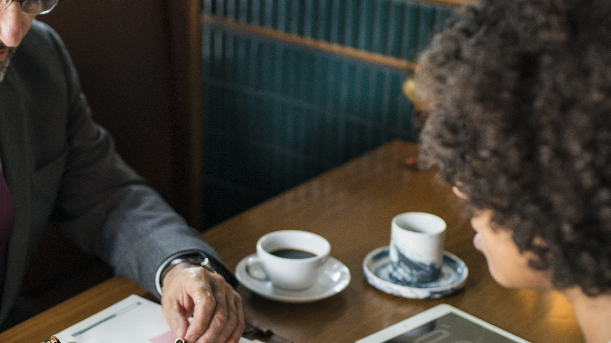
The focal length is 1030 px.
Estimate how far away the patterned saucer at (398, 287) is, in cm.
165.7
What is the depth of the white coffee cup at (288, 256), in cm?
162.8
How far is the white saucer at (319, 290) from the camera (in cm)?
163.1
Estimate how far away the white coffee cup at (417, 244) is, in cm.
162.7
